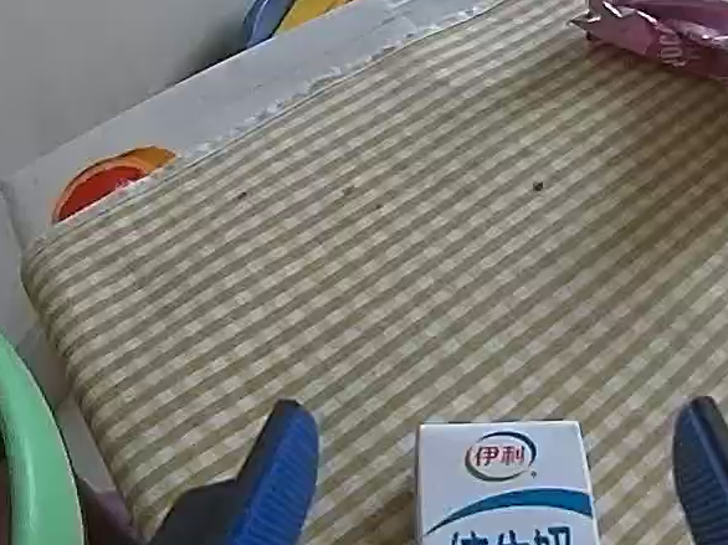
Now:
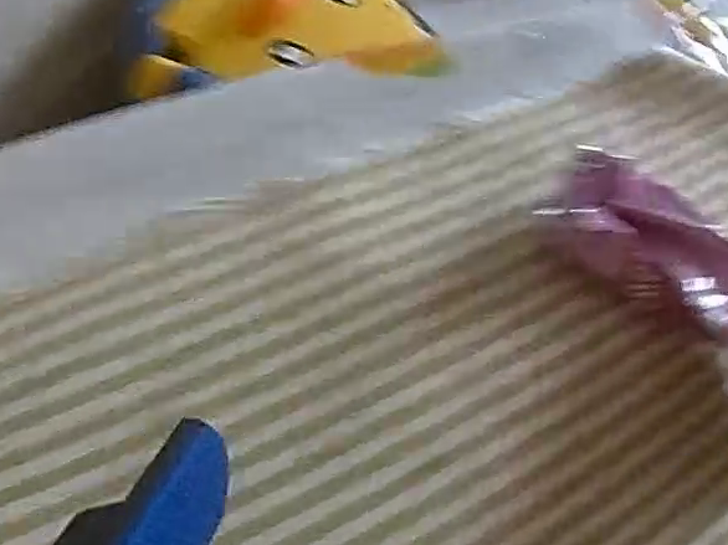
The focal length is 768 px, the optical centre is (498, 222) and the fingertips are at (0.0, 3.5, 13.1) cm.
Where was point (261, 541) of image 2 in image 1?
[418, 260]
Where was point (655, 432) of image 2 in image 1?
[713, 142]
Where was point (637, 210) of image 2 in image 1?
[653, 1]
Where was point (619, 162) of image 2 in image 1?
out of view
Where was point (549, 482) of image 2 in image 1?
[636, 183]
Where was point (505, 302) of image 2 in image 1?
[572, 83]
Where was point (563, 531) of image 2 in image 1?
[655, 213]
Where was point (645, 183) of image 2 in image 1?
out of view
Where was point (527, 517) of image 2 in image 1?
[624, 207]
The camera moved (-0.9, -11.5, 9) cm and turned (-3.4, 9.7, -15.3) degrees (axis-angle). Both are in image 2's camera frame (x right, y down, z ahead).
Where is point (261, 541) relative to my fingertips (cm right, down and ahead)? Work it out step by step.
Same point in image 1: (418, 260)
Lens distortion: too large to triangulate
Estimated depth: about 20.6 cm
Right of the camera: about -7.0 cm
Down from the camera: about 9.5 cm
From the fingertips = (right, down, depth) - fingertips = (-7.0, 9.5, 20.6) - (0.0, 3.5, 13.1) = (-7.0, 6.0, 7.5) cm
Would the fingertips close on that exact spot? no
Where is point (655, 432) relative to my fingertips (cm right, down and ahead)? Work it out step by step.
Same point in image 1: (713, 142)
Lens distortion: small
Without the rotation = (713, 142) rotated by (3.4, -9.7, 15.3) degrees = (599, 141)
Parallax in y = 141 - 432 = -291 px
Pixels from centre = 141 - 222 = -81 px
Depth = (focal length * move down - pixels from centre * move ahead) / parallax = (768 * (-11.5) - (-81) * 9) / (-291) = (-8832 - (-729)) / (-291) = -8103 / (-291) = 27.8 cm
Right of the camera: about 6.0 cm
Down from the camera: about 7.9 cm
From the fingertips = (right, down, depth) - fingertips = (6.0, 7.9, 27.8) - (0.0, 3.5, 13.1) = (6.0, 4.4, 14.7) cm
Would the fingertips close on that exact spot? no
